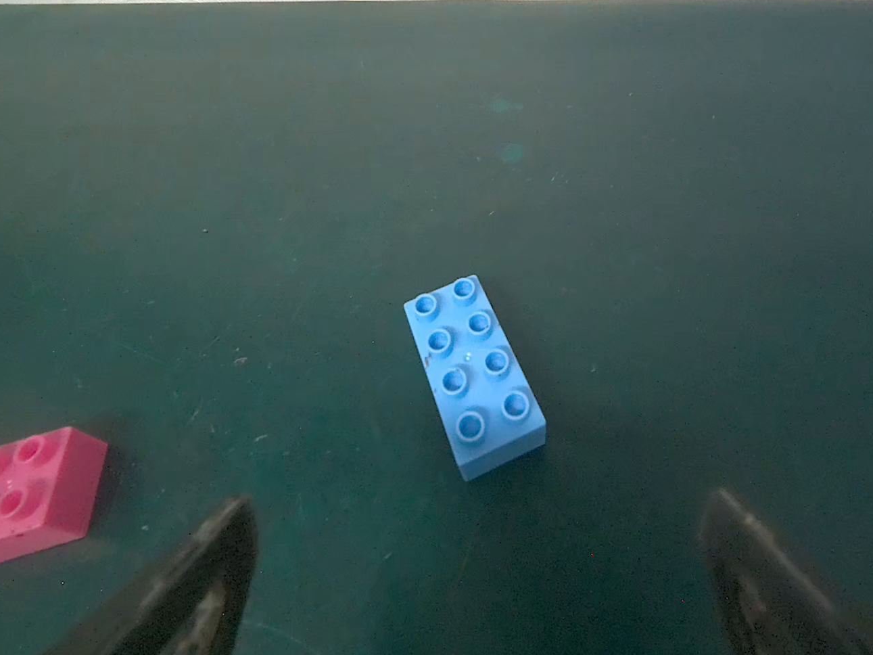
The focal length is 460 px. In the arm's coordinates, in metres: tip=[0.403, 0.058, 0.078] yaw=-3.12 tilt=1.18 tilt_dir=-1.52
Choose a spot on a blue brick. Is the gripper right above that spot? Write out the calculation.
Blue brick: at (491, 415)
Where the gripper would land: (480, 582)
Gap right in the image ~ 0.006 m
Gap up in the image ~ 0.042 m
Image right, in the arm's axes = (cos(yaw), sin(yaw)) = (cos(-3.12), sin(-3.12)) = (-1.000, -0.022)
Image up, in the arm's axes = (-sin(yaw), cos(yaw)) = (0.022, -1.000)
Move = gap right * image right + gap up * image up = 0.006 * (-1.000, -0.022) + 0.042 * (0.022, -1.000) = (-0.005, -0.042) m
Target = tip + move = (0.403, 0.058) + (-0.005, -0.042) = (0.398, 0.016) m
Length of the move = sqrt((-0.005)**2 + (-0.042)**2) = 0.042 m
Lined up (within 0.02 m)? 0.042 >= 0.02, so no
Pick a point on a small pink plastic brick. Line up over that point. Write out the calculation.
Small pink plastic brick: at (22, 511)
Where the gripper would land: (480, 582)
Gap right in the image ~ -0.153 m
Gap up in the image ~ 0.017 m
Image right, in the arm's axes = (cos(yaw), sin(yaw)) = (cos(-3.12), sin(-3.12)) = (-1.000, -0.022)
Image up, in the arm's axes = (-sin(yaw), cos(yaw)) = (0.022, -1.000)
Move = gap right * image right + gap up * image up = -0.153 * (-1.000, -0.022) + 0.017 * (0.022, -1.000) = (0.153, -0.014) m
Target = tip + move = (0.403, 0.058) + (0.153, -0.014) = (0.556, 0.044) m
Length of the move = sqrt(0.153**2 + (-0.014)**2) = 0.154 m
Lined up before the move (within 0.02 m)? 0.154 >= 0.02, so no
